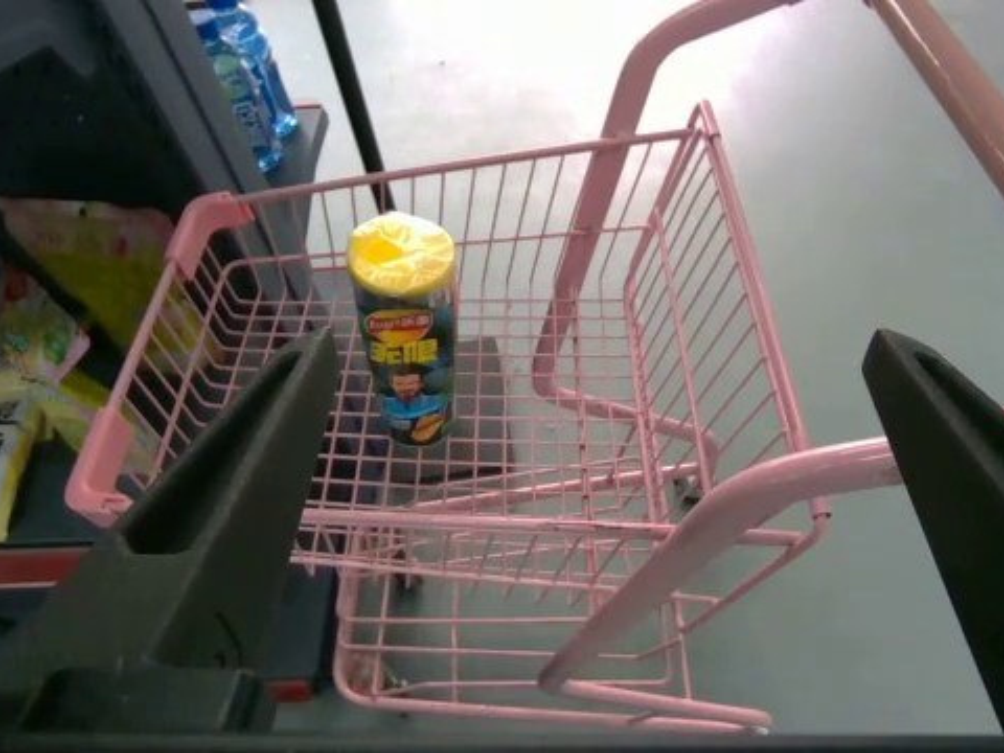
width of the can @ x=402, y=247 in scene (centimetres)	6.2
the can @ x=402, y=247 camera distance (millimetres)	429
